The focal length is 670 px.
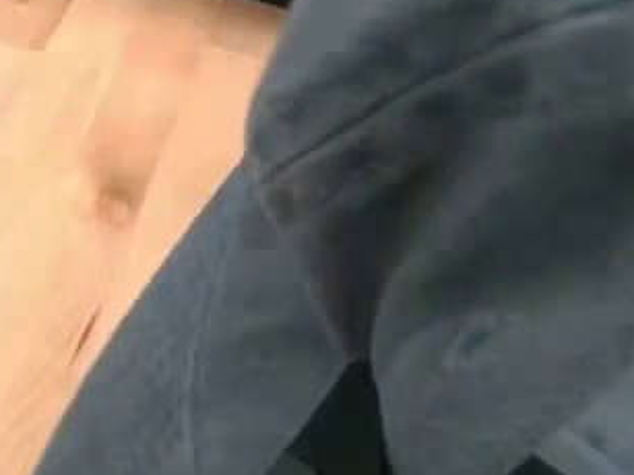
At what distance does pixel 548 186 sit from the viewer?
0.08 metres

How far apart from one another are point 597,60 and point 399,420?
4.8 cm

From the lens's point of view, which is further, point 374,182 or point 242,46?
point 242,46

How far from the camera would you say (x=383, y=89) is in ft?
0.30

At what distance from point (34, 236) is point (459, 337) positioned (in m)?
0.33

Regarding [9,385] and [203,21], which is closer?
[9,385]

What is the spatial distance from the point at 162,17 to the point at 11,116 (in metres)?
0.13

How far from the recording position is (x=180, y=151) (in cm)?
41.4

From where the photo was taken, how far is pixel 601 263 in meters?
0.08

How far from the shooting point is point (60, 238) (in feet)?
1.19

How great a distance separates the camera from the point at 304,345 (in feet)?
0.35

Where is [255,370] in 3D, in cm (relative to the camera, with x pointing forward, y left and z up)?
(10.9, 1.0, -2.2)

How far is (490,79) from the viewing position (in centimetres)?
8.5

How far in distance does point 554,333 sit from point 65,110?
390 millimetres

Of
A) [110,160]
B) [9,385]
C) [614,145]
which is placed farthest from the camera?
[110,160]

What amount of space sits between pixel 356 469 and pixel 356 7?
0.06m

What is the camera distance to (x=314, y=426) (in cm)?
7.8

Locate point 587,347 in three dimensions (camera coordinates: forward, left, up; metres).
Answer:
(0.076, -0.031, -0.013)

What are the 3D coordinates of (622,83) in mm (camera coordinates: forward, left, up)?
(78, -35, 17)

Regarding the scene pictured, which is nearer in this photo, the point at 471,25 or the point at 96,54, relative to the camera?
the point at 471,25

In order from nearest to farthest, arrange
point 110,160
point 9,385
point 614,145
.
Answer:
1. point 614,145
2. point 9,385
3. point 110,160

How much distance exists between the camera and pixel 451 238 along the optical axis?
0.09m

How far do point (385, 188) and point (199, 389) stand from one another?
0.05 meters
